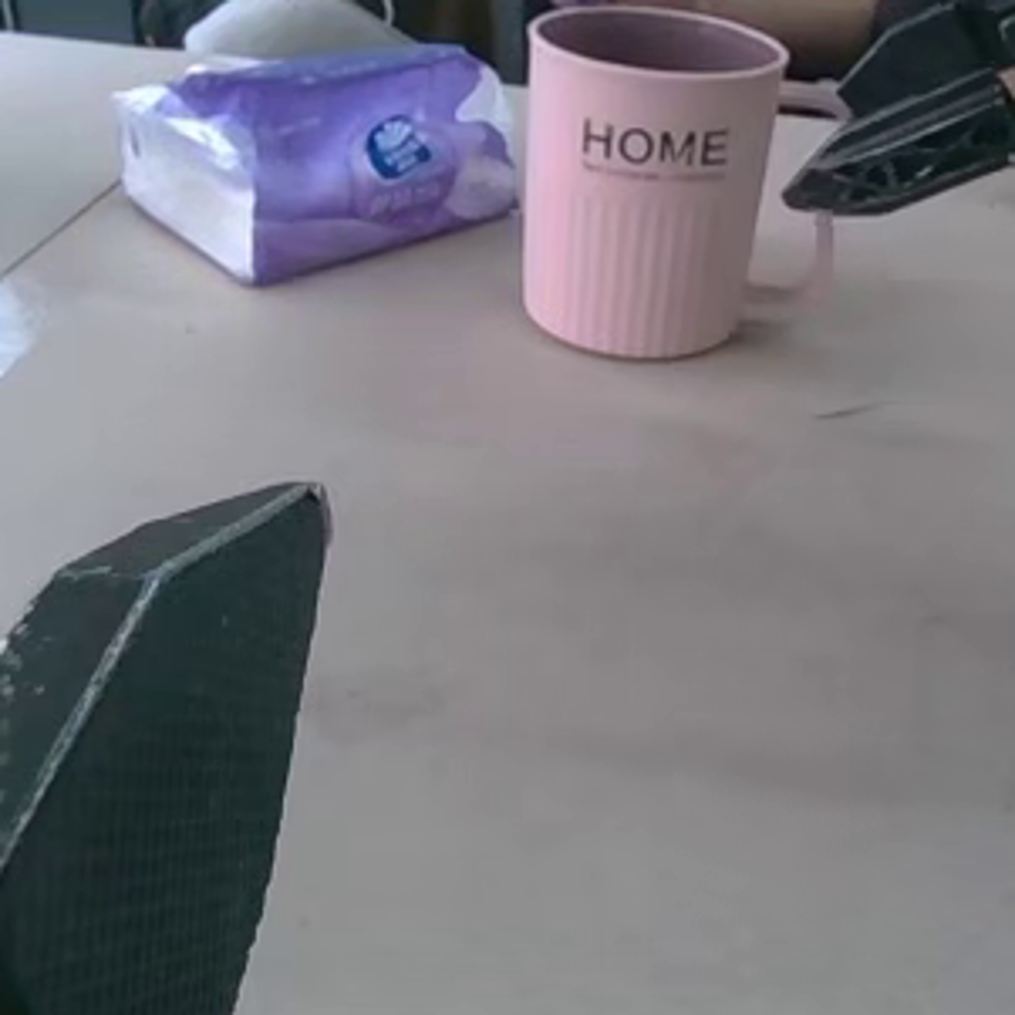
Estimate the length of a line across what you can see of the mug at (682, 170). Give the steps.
Real size ~ 11.0 cm
Edges: (674, 354), (690, 14)
Size in the image = sqrt((690 - 674)**2 + (354 - 14)**2) = 340 px
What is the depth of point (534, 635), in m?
0.295
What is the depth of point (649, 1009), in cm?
21.9
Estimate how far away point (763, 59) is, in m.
0.405
